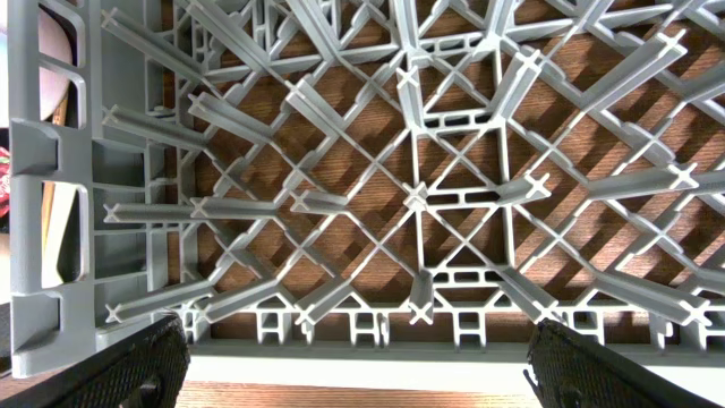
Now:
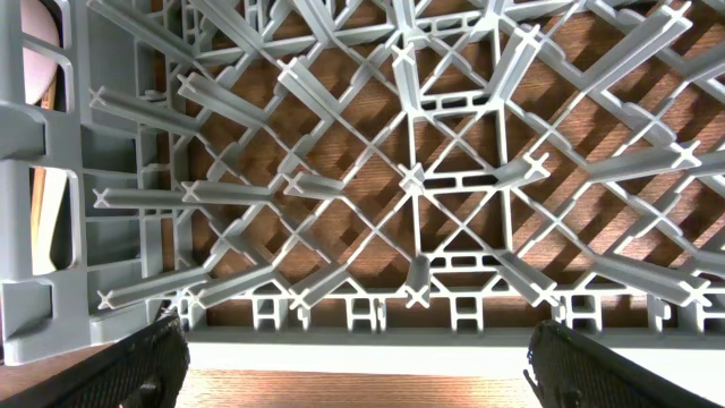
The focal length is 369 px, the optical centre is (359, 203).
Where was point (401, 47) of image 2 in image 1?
[405, 67]
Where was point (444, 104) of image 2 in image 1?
[447, 122]
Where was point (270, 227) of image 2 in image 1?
[274, 240]
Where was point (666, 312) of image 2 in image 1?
[668, 329]
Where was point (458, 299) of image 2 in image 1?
[460, 314]
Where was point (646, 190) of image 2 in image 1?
[646, 208]
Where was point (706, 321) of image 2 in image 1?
[708, 338]
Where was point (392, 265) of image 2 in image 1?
[395, 280]
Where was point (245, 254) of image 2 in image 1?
[249, 267]
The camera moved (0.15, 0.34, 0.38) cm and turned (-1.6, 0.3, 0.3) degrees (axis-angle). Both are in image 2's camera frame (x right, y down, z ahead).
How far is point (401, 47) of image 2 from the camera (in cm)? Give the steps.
Match in image 1: (405, 67)
Lens distortion: small
With the camera's turn undone = (405, 67) rotated by (1.6, -0.3, -0.3) degrees = (403, 55)
Parallax in y = 55 - 47 = 8 px, too small to triangulate
Depth by eye: about 24.5 cm
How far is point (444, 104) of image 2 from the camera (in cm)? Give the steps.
Match in image 1: (447, 122)
Lens distortion: small
With the camera's turn undone = (447, 122) rotated by (1.6, -0.3, -0.3) degrees = (445, 111)
Parallax in y = 111 - 104 = 7 px, too small to triangulate
Depth by eye: about 23.8 cm
